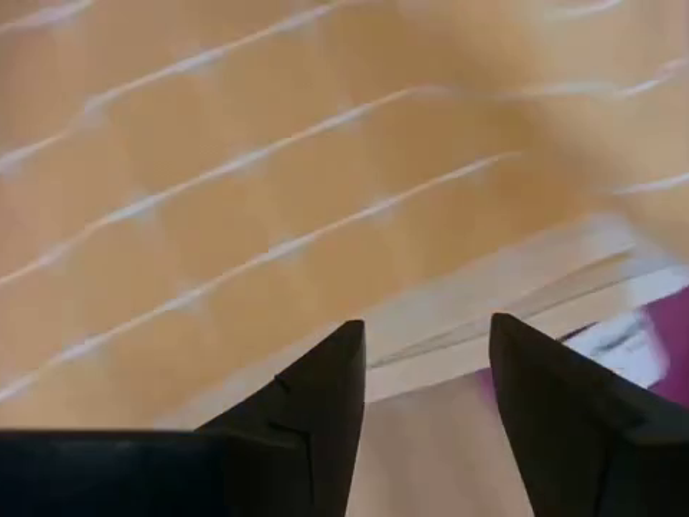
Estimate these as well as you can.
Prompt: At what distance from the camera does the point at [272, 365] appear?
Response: approx. 16.3 centimetres

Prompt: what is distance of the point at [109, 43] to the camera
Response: approx. 14.6 centimetres

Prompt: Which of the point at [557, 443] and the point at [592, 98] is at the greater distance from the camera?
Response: the point at [592, 98]

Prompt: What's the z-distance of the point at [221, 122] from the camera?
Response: approx. 15.1 centimetres

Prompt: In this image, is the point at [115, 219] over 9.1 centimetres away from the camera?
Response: yes

